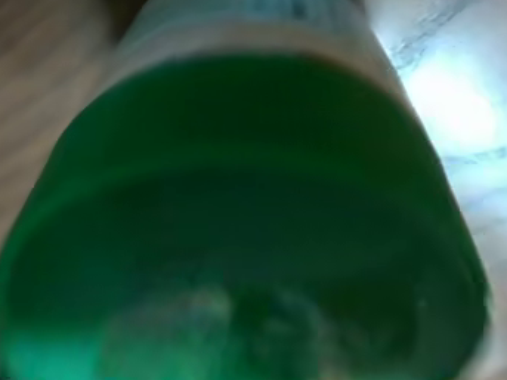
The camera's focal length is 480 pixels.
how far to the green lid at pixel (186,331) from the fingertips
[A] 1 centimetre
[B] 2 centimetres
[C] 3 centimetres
[C]
